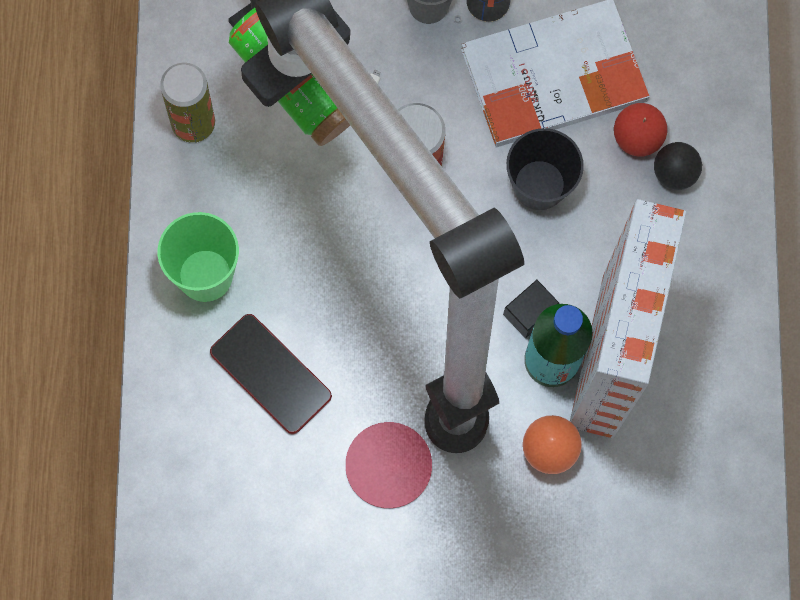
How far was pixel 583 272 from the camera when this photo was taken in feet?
7.72

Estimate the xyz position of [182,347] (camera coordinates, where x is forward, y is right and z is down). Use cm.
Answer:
(232.4, -25.3, 5.5)

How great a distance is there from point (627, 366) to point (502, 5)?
0.57 metres

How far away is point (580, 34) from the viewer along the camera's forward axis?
2410mm

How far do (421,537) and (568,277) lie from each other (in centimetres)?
35.3

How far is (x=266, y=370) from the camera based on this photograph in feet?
7.58

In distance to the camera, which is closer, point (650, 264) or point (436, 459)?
point (650, 264)

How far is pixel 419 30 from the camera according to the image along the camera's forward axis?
2.43m

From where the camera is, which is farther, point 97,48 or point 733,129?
point 97,48

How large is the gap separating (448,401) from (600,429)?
236mm

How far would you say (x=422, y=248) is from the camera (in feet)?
7.74

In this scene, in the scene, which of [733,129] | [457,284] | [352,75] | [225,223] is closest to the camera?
[457,284]

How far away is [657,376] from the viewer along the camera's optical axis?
232.4 centimetres

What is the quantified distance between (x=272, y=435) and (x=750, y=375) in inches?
22.01

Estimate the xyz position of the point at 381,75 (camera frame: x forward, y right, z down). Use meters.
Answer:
(2.412, -0.022, -0.271)

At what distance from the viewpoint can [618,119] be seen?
2.36 m

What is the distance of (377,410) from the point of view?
230.9cm

